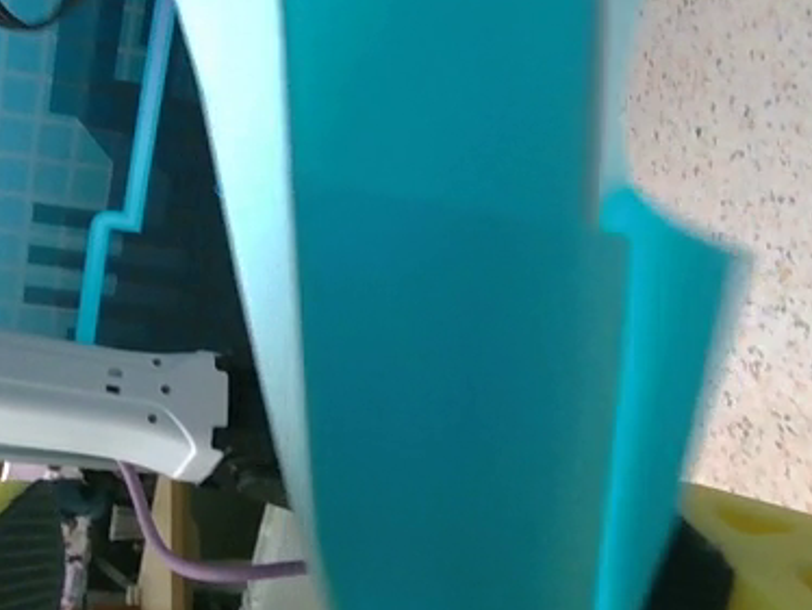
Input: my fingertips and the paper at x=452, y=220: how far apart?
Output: 0.049 m.
